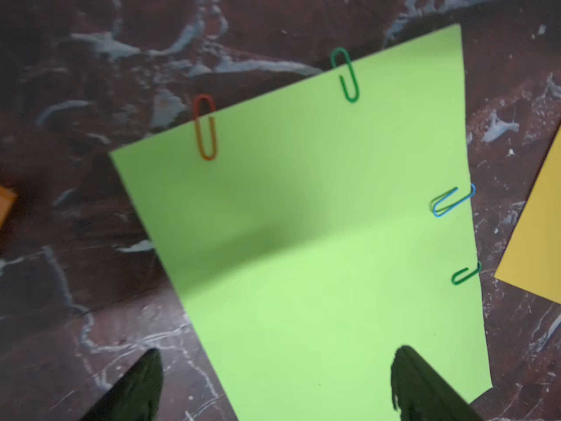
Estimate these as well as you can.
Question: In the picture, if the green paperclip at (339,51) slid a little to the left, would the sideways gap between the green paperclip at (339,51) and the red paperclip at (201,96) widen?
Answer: no

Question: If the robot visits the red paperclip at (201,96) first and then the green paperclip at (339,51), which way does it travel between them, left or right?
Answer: right

